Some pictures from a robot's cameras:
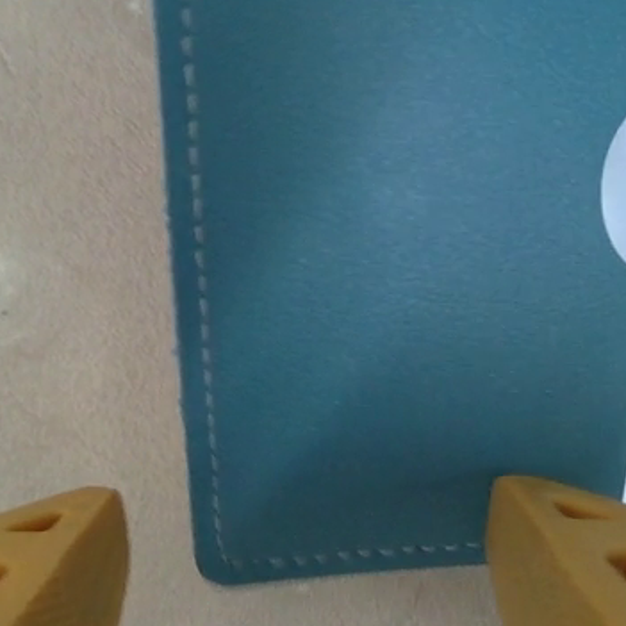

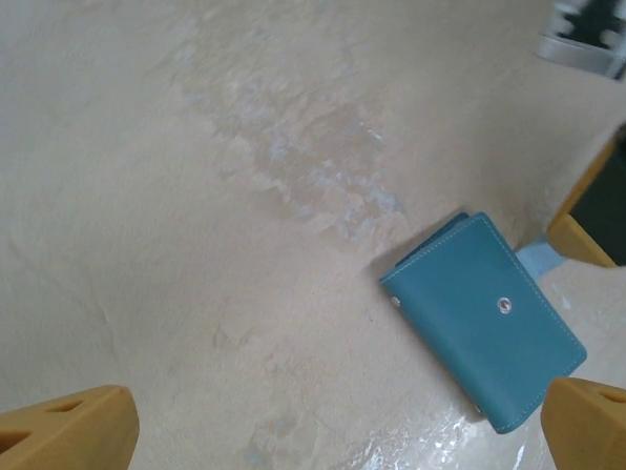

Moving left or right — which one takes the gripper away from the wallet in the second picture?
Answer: Left.
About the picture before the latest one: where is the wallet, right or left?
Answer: Right.
